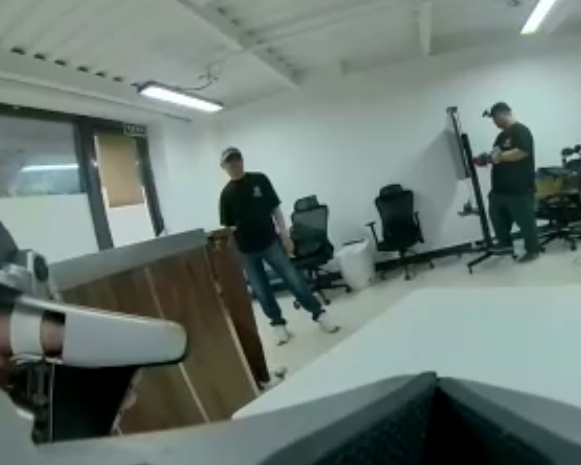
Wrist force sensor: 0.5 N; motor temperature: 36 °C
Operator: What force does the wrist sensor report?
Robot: The wrist force sensor reports 0.5 N.
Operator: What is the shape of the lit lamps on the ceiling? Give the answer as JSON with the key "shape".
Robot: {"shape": "long rectangle"}
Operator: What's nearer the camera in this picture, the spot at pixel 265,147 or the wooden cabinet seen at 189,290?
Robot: wooden cabinet seen at 189,290
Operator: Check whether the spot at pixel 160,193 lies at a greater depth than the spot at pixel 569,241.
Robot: Yep.
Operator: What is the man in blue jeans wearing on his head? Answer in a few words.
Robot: A cap
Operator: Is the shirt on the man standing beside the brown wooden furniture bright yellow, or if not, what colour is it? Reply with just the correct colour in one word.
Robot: Black
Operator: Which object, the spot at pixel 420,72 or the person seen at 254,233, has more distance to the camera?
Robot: spot at pixel 420,72
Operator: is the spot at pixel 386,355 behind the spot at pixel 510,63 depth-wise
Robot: Nope.
